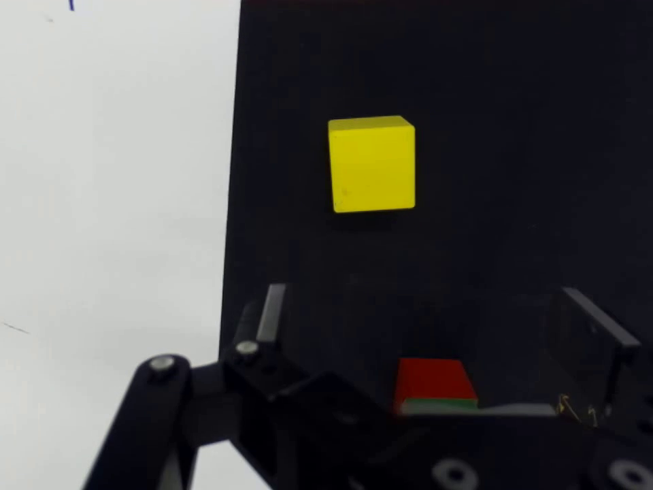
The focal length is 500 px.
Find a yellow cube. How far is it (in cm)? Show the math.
Position in the image: (373, 157)
Opposite edges: (330, 166), (414, 161)
Apparent size = √((414 - 330)² + (166 - 161)²) = 84 px
Actual size ≈ 4.9 cm
Distance from the camera = focal length × actual size / apparent size = 500 × 4.9 / 84 = 29.2 cm
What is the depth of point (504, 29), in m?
0.312
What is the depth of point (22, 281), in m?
0.376
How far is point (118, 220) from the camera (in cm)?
35.9
